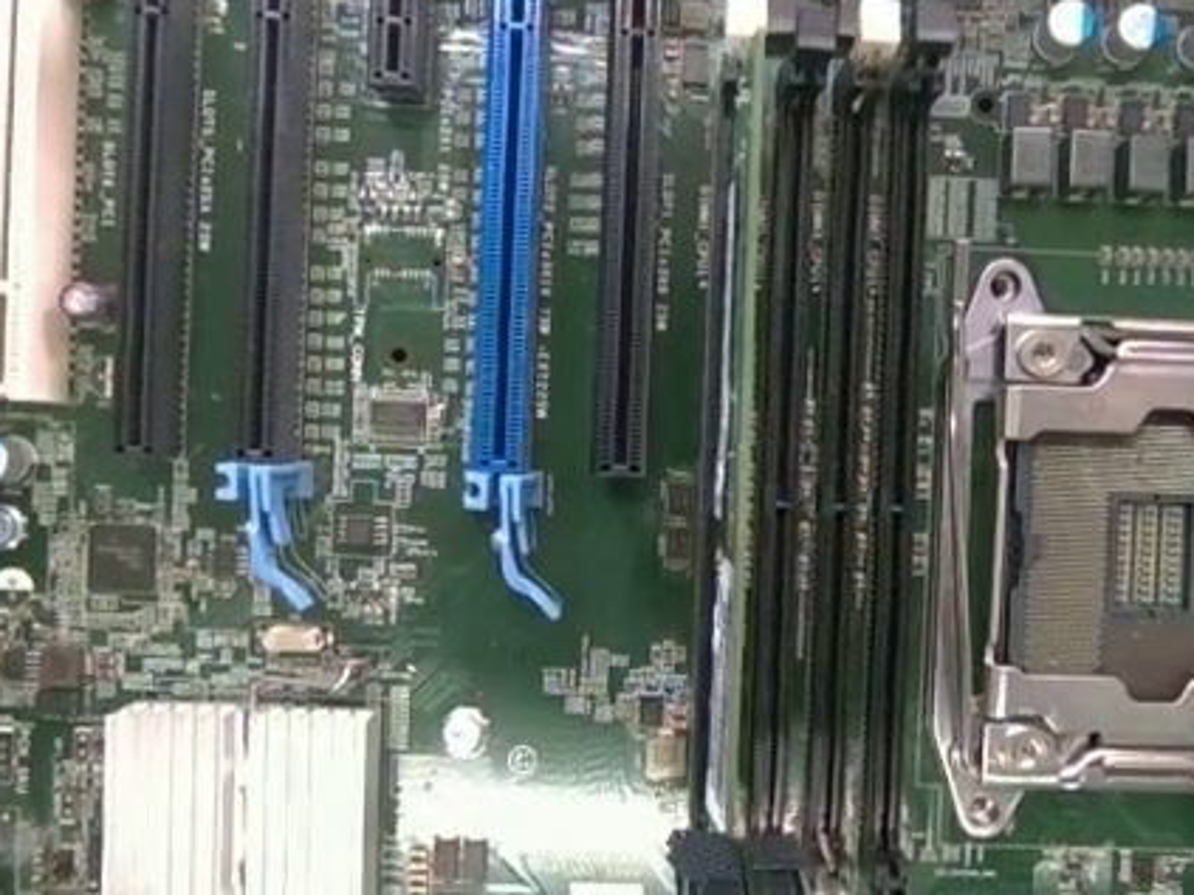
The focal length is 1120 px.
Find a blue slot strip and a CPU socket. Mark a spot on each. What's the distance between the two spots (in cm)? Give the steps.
Blue slot strip: at (501, 478), depth: about 18.7 cm
CPU socket: at (1153, 535), depth: about 19.8 cm
Gap in the image plane: about 11.5 cm
Depth gap = 19.8 - 18.7 = 1.1 cm
Straight-line distance = sqrt(gap in the image plane^2 + depth gap^2) = sqrt(11.5^2 + 1.1^2) = 11.6 cm
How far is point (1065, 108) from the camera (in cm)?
19.9
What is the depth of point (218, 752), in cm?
18.9
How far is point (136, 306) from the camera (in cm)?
18.9
